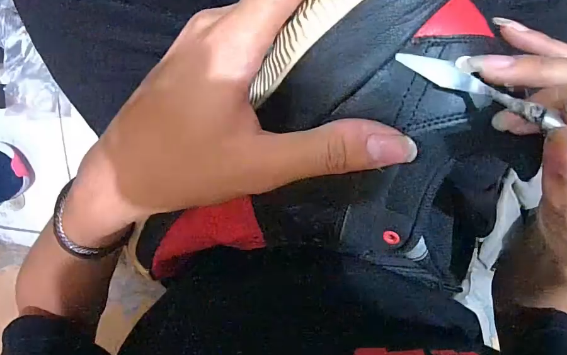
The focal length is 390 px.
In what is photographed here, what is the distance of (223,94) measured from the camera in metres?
0.145

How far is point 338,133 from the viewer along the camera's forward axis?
0.142 meters

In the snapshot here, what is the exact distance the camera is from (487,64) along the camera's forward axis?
12.5 cm

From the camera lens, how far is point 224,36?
0.139 meters

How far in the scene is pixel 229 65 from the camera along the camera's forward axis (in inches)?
5.57

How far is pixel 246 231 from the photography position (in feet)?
0.683

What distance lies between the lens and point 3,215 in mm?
550

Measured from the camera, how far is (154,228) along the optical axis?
0.733ft

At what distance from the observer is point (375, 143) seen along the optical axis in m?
0.141
